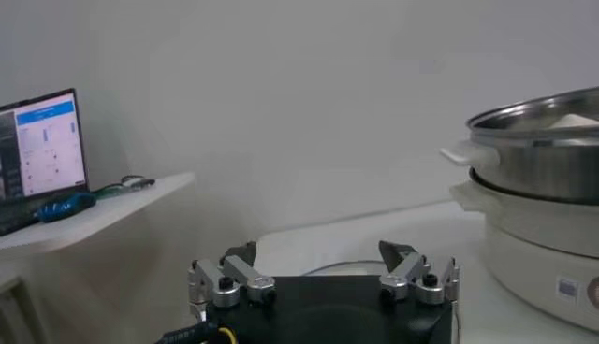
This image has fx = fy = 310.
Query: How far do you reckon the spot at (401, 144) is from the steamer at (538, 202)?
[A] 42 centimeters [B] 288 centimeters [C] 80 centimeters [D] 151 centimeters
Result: A
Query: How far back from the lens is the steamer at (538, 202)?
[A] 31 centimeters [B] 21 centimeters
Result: A
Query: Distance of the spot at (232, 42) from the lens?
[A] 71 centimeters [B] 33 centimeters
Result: A
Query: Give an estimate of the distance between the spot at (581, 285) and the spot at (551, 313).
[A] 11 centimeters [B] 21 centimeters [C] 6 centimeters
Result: C
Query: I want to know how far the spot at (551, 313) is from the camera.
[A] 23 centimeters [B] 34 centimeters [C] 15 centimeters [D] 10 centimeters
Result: B
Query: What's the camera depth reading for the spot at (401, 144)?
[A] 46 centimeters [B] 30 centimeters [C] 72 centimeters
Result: C
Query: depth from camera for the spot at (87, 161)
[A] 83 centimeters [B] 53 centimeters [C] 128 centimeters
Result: A
